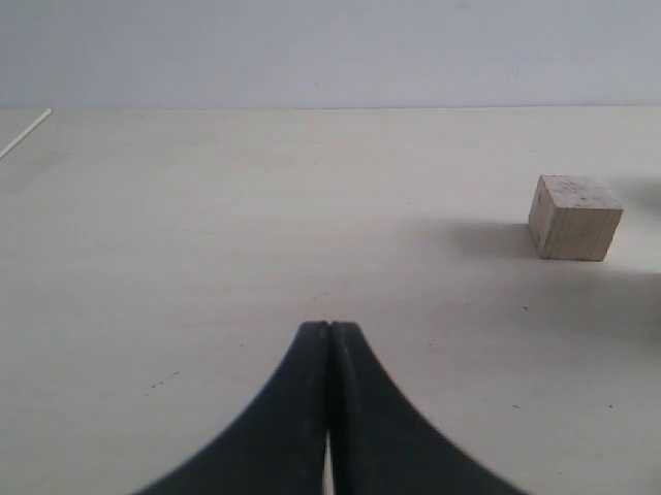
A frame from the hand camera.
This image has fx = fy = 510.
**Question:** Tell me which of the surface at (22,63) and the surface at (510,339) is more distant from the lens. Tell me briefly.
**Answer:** That would be the surface at (22,63).

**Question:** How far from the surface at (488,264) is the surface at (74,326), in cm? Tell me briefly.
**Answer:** The distance is about 31.2 centimetres.

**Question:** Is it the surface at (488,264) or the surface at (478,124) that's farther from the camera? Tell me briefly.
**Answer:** The surface at (478,124) is more distant.

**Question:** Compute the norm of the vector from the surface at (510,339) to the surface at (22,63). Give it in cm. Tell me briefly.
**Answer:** The distance is about 64.0 centimetres.

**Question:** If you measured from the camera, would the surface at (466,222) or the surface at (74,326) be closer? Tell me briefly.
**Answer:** Going with the surface at (74,326).

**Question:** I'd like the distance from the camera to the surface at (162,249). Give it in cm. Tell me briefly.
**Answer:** The depth is 43.0 centimetres.

